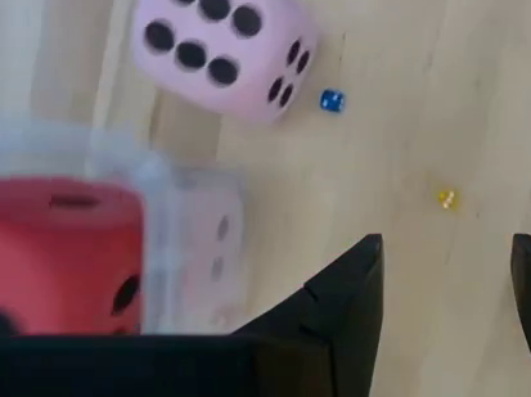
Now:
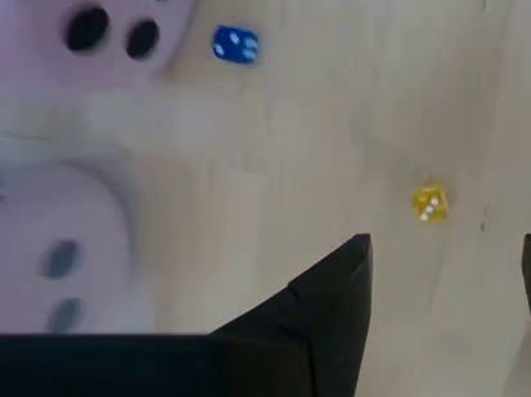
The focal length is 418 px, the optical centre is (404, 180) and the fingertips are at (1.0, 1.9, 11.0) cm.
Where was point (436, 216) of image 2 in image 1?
[449, 206]
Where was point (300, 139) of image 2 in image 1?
[364, 158]
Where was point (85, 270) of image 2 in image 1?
[229, 239]
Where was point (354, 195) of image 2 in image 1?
[394, 194]
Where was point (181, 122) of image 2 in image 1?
[291, 146]
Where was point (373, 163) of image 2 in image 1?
[410, 172]
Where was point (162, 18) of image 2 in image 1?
[295, 83]
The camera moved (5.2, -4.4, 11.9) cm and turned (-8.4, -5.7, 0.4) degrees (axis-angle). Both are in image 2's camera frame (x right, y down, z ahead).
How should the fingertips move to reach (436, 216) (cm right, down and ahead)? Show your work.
Same point in image 1: (449, 206)
Lens distortion: small
Corrected for the turn = (449, 206) rotated by (8.4, 5.7, -0.4) degrees = (492, 144)
Disparity in y = 144 − 216 = -72 px
Pixels from centre = 144 − 180 = -36 px
Depth = (focal length × move down − pixels from centre × move ahead) / disparity = (418 × (-4.4) − (-36) × 11.9) / (-72) = (-1839.2 − (-428.4)) / (-72) = -1410.8 / (-72) = 19.6 cm
Right of the camera = (x − centre x) × depth / focal length = (436 − 404) × 19.6 / 418 = 1.5 cm
Down from the camera = (y − centre y) × depth / focal length = (216 − 180) × 19.6 / 418 = 1.7 cm
Offset = (right, down, depth) − fingertips = (1.5, 1.7, 19.6) − (1.0, 1.9, 11.0) = (0.5, -0.2, 8.6) cm
Between the fingers? no
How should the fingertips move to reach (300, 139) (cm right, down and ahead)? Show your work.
Same point in image 1: (364, 158)
Lens distortion: small
Corrected for the turn = (364, 158) rotated by (8.4, 5.7, -0.4) degrees = (405, 96)
Disparity in x = 405 − 300 = 105 px
Pixels from centre = 405 − 404 = 1 px
Depth = (focal length × move right − pixels from centre × move ahead) / disparity = (418 × 5.2 − 1 × 11.9) / 105 = (2173.6 − 11.9) / 105 = 2161.7 / 105 = 20.6 cm
Right of the camera = (x − centre x) × depth / focal length = (300 − 404) × 20.6 / 418 = -5.1 cm
Down from the camera = (y − centre y) × depth / focal length = (139 − 180) × 20.6 / 418 = -2.0 cm
Offset = (right, down, depth) − fingertips = (-5.1, -2.0, 20.6) − (1.0, 1.9, 11.0) = (-6.1, -3.9, 9.6) cm
Between the fingers? no
